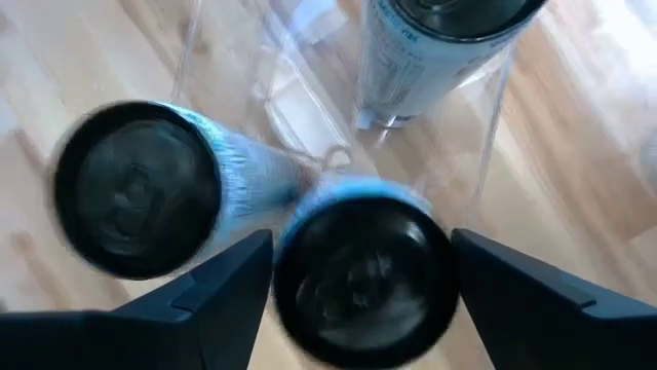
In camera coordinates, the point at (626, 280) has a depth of 10 in.
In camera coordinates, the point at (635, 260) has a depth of 10 in.
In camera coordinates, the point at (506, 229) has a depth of 10 in.
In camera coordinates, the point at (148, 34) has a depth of 10 in.
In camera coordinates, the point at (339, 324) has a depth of 4 in.
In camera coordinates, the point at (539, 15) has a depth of 10 in.
